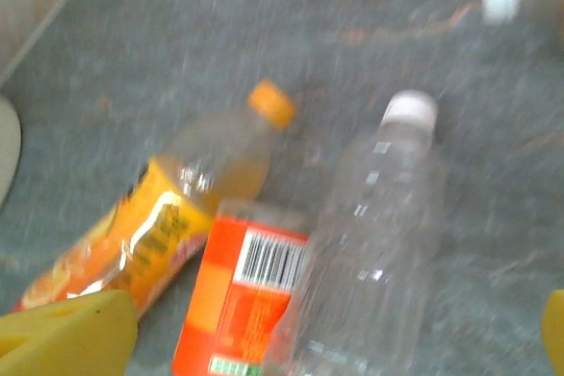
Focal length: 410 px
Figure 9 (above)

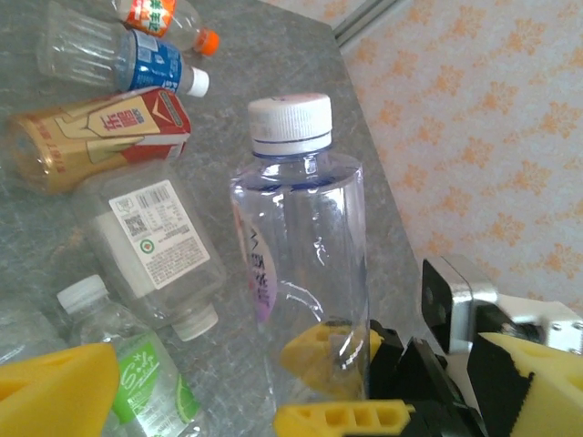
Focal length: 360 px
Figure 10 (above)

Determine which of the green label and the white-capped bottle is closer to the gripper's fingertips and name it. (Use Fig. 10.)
The green label.
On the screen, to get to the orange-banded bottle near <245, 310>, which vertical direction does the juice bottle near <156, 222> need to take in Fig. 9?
Down.
